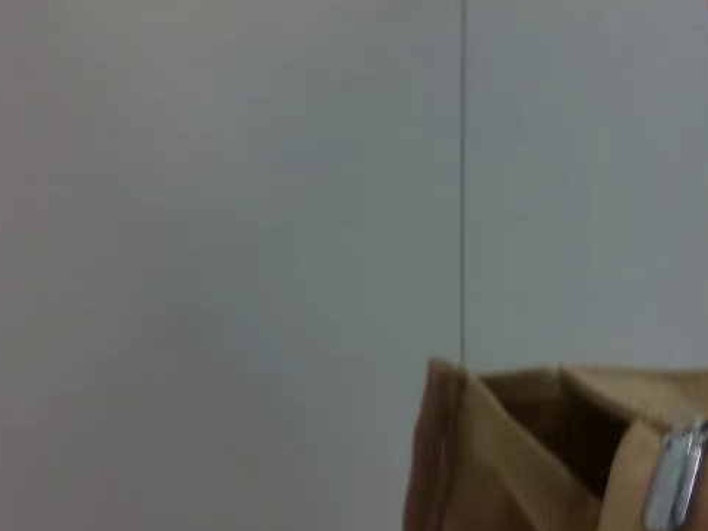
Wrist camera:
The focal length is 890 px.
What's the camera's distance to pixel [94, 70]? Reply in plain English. The camera is separated from pixel [94, 70] by 17.5 inches.
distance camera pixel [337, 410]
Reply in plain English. Along the camera's viewing axis, pixel [337, 410] is 21.6 inches out.
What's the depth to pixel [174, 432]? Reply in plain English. The camera's distance to pixel [174, 432] comes out to 18.5 inches.
